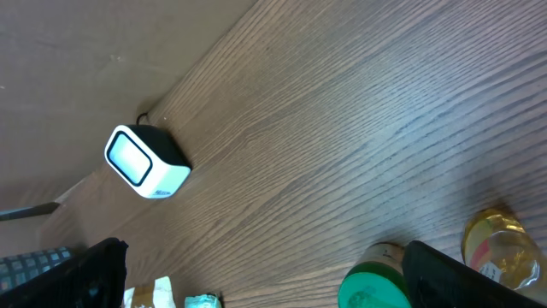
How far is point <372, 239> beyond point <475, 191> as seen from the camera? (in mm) 56 mm
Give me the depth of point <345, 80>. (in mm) 331 mm
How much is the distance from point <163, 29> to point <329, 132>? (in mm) 263 mm
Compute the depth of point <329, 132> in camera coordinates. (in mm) 345 mm
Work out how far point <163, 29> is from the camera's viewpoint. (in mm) 375 mm
